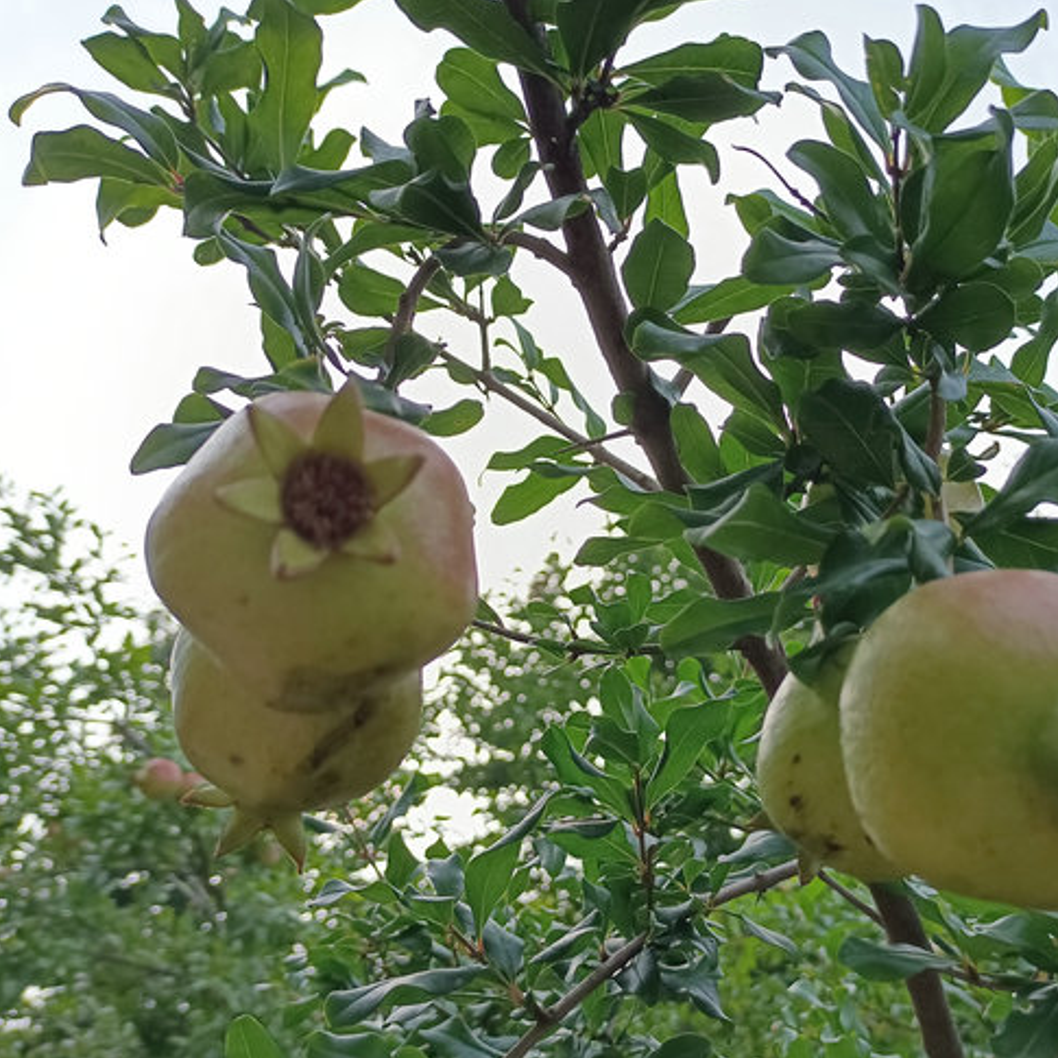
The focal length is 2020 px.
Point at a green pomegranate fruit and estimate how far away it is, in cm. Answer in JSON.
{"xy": [1024, 738], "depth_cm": 44.3}
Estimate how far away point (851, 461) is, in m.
0.583
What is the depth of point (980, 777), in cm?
44.4
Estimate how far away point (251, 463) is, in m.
0.474
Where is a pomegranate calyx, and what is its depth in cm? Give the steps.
Position in the image: (321, 489)
Edge pixels: (260, 459), (393, 533)
Size in the image = √((393 - 260)² + (533 - 459)²) = 152 px
Real size ≈ 3.5 cm
Distance = focal length · real size / size in the image = 2020 · 3.5 / 152 = 46.5 cm
